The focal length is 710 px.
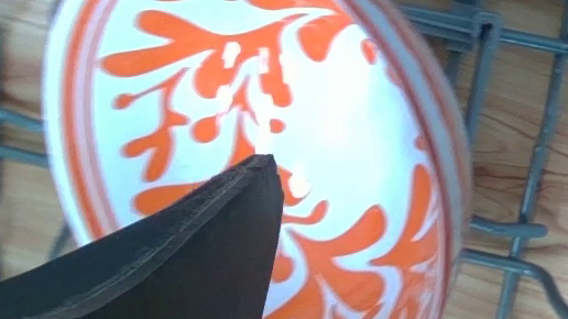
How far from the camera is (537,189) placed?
0.21 metres

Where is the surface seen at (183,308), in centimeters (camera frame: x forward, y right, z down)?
(10.3, -1.3, 2.0)

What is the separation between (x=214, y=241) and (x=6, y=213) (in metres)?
0.18

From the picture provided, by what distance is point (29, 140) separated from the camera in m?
0.26

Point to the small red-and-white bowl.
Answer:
(343,124)

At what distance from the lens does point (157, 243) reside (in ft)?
0.34

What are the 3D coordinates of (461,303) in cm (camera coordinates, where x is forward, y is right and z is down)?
(22.7, 5.7, 4.7)

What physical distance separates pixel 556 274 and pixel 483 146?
0.158 feet

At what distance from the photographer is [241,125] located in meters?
0.18

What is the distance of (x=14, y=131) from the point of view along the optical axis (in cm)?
25.8

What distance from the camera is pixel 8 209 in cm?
27.0

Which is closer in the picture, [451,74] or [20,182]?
[451,74]

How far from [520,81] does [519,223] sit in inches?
1.75

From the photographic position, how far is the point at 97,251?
10.3 centimetres

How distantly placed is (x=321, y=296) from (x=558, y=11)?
0.10 metres

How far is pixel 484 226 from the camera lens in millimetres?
212
